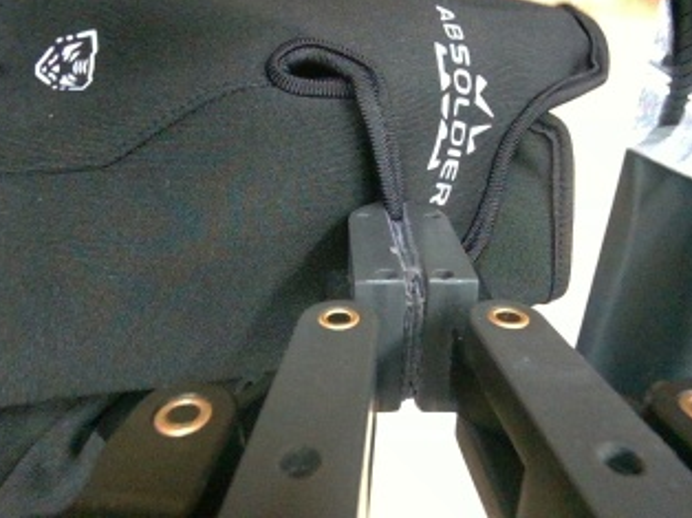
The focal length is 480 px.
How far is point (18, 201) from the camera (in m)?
0.106
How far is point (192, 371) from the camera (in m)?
0.115
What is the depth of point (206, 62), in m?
0.123
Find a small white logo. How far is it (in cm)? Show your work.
Position in the image: (65, 69)
Edge pixels: (38, 59), (93, 59)
Apparent size = 93 - 38 = 55 px
Real size: about 1.3 cm
Distance = focal length * real size / apparent size = 480 * 1.3 / 55 = 11.3 cm
